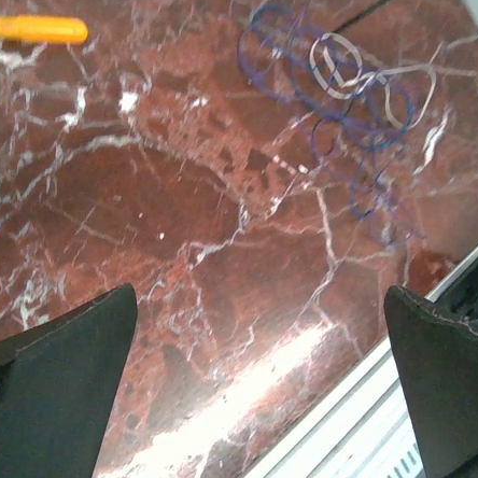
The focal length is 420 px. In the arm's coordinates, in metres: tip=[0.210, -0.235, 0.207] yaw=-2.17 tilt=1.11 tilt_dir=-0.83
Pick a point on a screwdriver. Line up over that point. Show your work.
Screwdriver: pixel (29, 28)
Where the gripper would land: (143, 303)
Gap right in the picture ~ -0.101 m
Gap up in the picture ~ 0.214 m
Picture right, in the arm's axes = (cos(yaw), sin(yaw)) = (cos(-2.17), sin(-2.17)) = (-0.564, -0.826)
Picture up, in the arm's axes = (-sin(yaw), cos(yaw)) = (0.826, -0.564)
Move = gap right * picture right + gap up * picture up = -0.101 * (-0.564, -0.826) + 0.214 * (0.826, -0.564) = (0.234, -0.037) m
Goal = tip + move = (0.210, -0.235) + (0.234, -0.037) = (0.444, -0.272) m
Distance to move = sqrt(0.234**2 + (-0.037)**2) = 0.237 m
Lined up already (within 0.02 m)? 0.237 >= 0.02, so no
